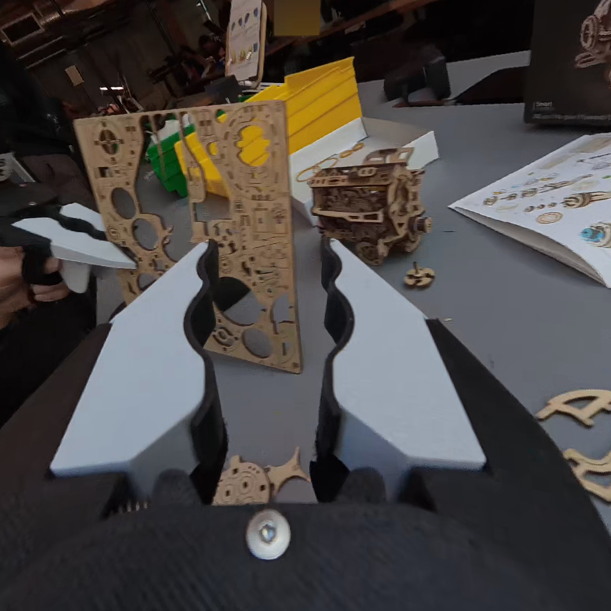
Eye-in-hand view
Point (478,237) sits 31.1 centimetres from the camera.
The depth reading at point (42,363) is 79.7 centimetres.
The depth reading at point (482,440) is 7.1 centimetres.
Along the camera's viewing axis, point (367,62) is 410.5 centimetres out.
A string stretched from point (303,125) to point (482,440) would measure 59.0 centimetres.
